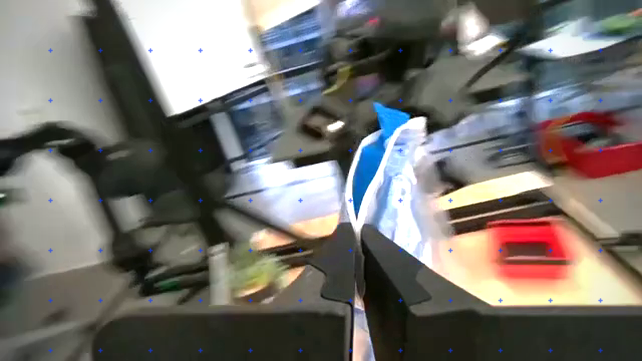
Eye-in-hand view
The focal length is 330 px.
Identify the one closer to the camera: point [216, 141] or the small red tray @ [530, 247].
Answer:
It's the small red tray @ [530, 247].
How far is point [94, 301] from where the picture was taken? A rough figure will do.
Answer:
Around 7 ft.
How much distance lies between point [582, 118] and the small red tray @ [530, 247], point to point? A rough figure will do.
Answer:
8 ft
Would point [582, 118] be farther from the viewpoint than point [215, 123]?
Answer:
No.
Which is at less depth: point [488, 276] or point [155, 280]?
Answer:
Point [488, 276], I think.
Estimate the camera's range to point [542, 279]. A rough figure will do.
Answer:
Maybe 2 ft.
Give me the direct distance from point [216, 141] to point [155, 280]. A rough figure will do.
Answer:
Around 8 ft.
